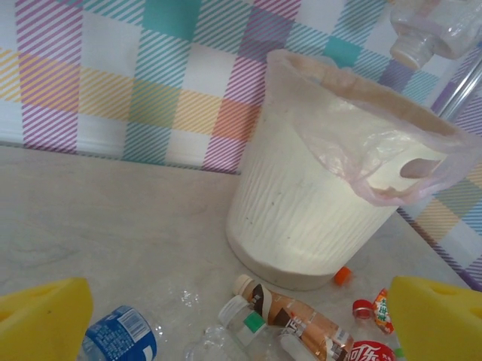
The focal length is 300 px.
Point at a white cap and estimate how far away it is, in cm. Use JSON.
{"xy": [239, 285], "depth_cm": 41.5}
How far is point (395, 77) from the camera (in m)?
0.693
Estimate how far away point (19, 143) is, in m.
0.542
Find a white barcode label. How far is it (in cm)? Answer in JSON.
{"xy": [131, 320], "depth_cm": 28.7}
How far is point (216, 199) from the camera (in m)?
0.598
